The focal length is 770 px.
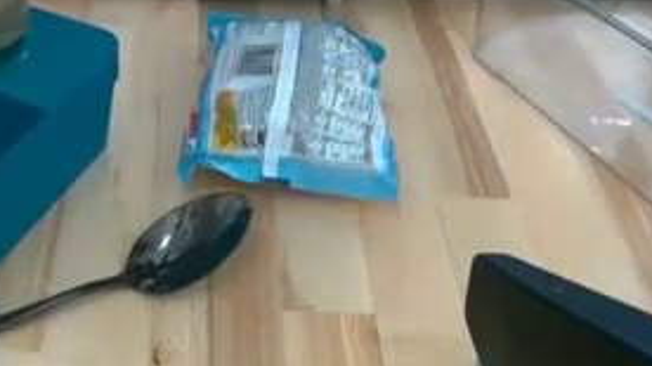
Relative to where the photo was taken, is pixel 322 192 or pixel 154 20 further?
pixel 154 20

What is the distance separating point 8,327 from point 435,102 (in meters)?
0.297

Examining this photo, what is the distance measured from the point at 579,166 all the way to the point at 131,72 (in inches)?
10.98

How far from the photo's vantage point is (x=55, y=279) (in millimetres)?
362

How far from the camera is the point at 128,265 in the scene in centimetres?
36.7

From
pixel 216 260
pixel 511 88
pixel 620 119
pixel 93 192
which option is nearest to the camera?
pixel 216 260

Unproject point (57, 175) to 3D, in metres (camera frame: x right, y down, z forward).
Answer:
(-0.140, -0.003, 0.385)

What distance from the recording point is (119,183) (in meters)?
0.415

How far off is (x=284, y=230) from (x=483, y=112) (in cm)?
16.8

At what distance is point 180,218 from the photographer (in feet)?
1.229

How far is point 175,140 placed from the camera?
0.446 meters

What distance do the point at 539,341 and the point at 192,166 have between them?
1.077 ft

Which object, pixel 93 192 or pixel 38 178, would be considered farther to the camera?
pixel 93 192

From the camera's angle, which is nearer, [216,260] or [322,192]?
[216,260]

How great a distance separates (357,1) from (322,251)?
251 millimetres

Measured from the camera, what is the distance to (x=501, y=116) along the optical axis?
0.505 meters

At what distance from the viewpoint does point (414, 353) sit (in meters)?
0.367

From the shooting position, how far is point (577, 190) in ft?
1.527

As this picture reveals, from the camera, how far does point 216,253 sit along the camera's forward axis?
0.362 m

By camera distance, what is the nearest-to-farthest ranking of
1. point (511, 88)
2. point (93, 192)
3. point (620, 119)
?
point (93, 192) < point (620, 119) < point (511, 88)

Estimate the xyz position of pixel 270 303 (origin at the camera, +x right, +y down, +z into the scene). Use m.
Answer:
(-0.028, 0.058, 0.373)

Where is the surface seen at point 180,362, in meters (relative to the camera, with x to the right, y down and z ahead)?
(-0.066, 0.081, 0.341)

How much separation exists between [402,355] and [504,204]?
0.404ft
